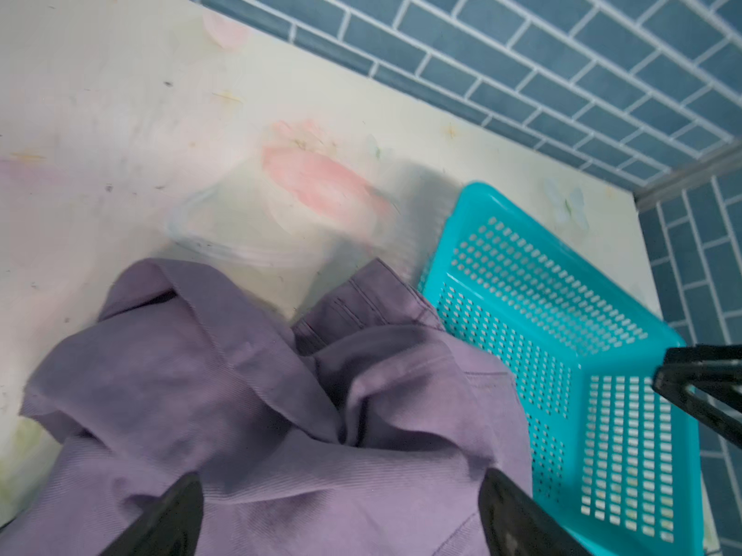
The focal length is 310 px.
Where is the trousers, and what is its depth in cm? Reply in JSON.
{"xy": [243, 385], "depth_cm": 21.7}
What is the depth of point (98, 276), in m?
0.268
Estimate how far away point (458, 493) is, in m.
0.181
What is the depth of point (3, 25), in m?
0.290
